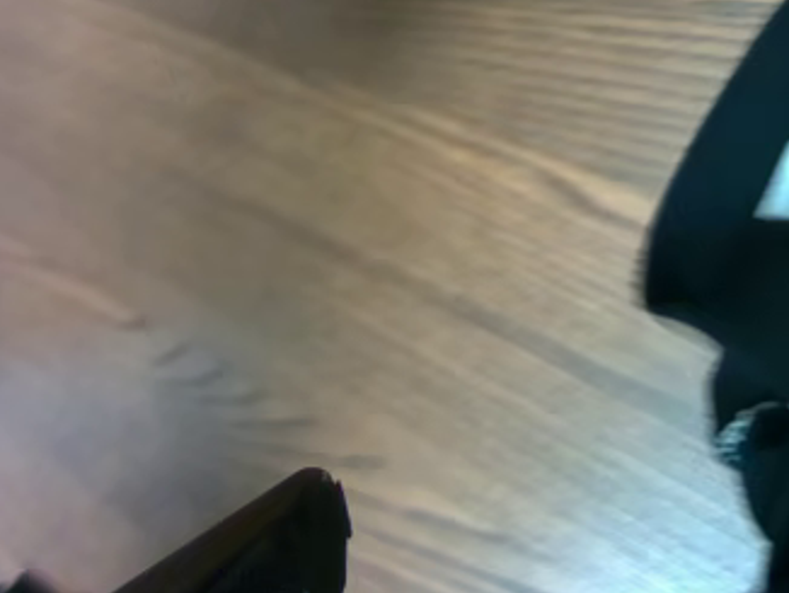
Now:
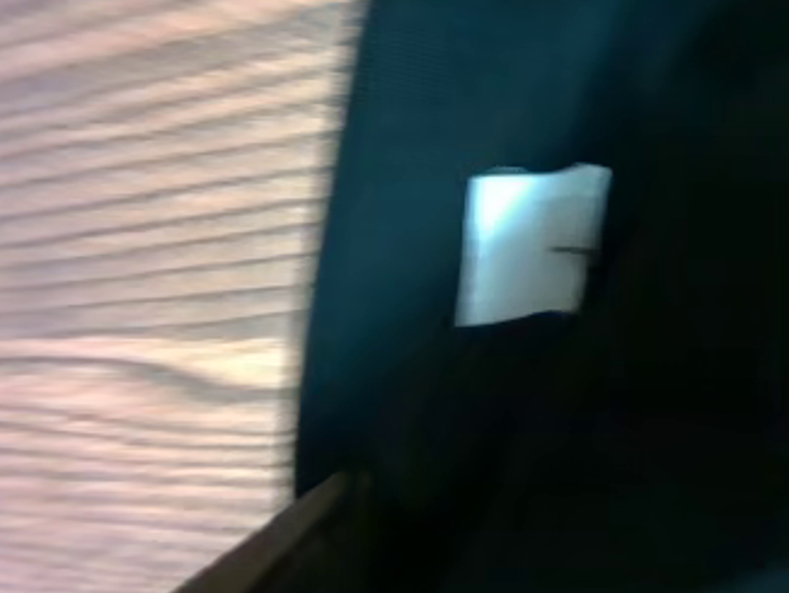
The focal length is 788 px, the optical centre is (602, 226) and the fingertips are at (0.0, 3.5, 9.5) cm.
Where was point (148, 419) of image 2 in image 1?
[548, 209]
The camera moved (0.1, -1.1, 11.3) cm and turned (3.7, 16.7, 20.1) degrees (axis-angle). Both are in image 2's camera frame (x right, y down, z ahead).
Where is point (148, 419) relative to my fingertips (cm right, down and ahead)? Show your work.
Match in image 1: (548, 209)
Lens distortion: small
Without the rotation = (548, 209) rotated by (-3.7, -16.7, -20.1) degrees = (317, 323)
Parallax in x = 317 − 148 = 169 px
Pixels from centre = 317 − 602 = -285 px
Depth = (focal length × move right − pixels from centre × move ahead) ÷ parallax = (788 × 0.1 − (-285) × 11.3) ÷ 169 = (78.8 − (-3220.5)) ÷ 169 = 3299.3 ÷ 169 = 19.5 cm
Right of the camera = (x − centre x) × depth ÷ focal length = (148 − 602) × 19.5 ÷ 788 = -11.2 cm
Down from the camera = (y − centre y) × depth ÷ focal length = (419 − 226) × 19.5 ÷ 788 = 4.8 cm
Offset = (right, down, depth) − fingertips = (-11.2, 4.8, 19.5) − (0.0, 3.5, 9.5) = (-11.2, 1.3, 10.0) cm
Is that point where the fingertips would close? no
